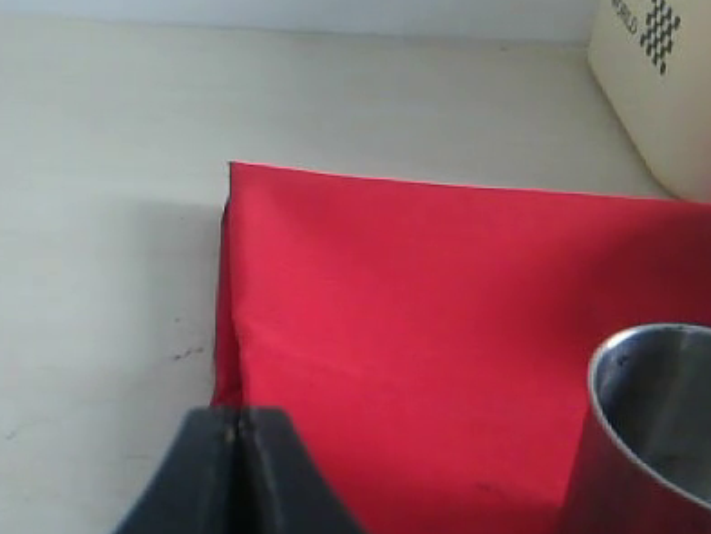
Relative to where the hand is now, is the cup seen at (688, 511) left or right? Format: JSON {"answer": "right"}
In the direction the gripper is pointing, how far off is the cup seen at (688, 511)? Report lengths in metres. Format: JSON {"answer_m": 0.091}
